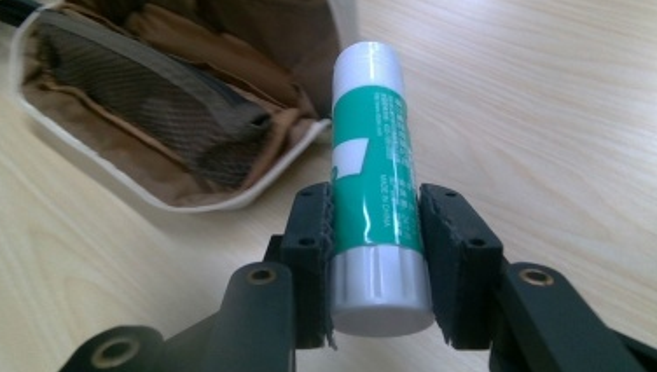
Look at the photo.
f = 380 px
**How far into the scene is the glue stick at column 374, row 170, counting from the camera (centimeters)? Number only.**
10.5

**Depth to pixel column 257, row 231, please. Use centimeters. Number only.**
18.9

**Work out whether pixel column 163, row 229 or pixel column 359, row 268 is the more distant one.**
pixel column 163, row 229

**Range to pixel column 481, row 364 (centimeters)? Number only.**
14.3

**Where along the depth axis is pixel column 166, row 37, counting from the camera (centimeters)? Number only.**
26.9

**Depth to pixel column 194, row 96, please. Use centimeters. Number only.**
18.4

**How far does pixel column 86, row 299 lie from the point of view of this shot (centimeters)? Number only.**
17.7

